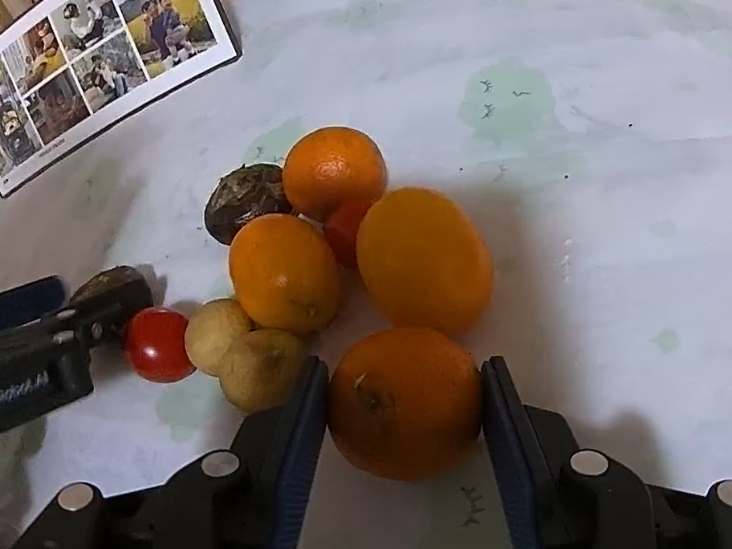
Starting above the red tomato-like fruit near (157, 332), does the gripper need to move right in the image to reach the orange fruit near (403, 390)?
Yes
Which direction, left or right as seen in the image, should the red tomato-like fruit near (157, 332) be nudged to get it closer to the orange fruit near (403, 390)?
Right
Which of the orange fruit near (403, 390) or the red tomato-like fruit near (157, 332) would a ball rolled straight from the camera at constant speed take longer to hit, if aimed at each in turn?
The red tomato-like fruit
